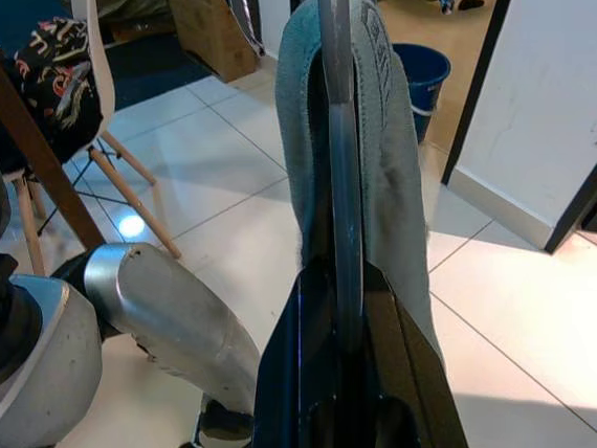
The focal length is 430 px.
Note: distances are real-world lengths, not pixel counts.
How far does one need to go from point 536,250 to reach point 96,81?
1191 millimetres

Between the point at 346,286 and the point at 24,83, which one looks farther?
the point at 24,83

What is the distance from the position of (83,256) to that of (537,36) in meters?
1.029

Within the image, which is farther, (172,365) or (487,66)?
(487,66)

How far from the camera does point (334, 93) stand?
72 millimetres

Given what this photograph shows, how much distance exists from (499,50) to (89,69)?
954 mm

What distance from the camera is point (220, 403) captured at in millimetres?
549

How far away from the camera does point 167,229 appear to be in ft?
4.156

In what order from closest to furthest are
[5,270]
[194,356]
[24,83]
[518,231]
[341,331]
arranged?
[341,331] → [5,270] → [194,356] → [24,83] → [518,231]

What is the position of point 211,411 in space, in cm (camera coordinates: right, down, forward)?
(-11.9, 25.4, 57.5)

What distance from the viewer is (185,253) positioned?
1202mm

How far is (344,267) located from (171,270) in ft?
1.226

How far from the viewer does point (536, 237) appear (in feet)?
3.799

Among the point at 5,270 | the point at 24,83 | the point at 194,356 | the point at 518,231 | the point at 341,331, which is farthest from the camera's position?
the point at 518,231

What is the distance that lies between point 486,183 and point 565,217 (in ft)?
0.734

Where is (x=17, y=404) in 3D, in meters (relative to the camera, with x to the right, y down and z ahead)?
(-0.171, 0.109, 0.258)

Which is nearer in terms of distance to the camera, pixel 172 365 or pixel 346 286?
pixel 346 286

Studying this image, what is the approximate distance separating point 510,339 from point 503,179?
439mm

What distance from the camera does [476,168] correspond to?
1220 millimetres

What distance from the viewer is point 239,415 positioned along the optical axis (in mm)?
572

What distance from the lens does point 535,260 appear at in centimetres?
115.7

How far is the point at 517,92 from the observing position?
1024 mm

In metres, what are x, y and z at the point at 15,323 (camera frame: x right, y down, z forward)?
(-0.177, 0.062, 0.264)
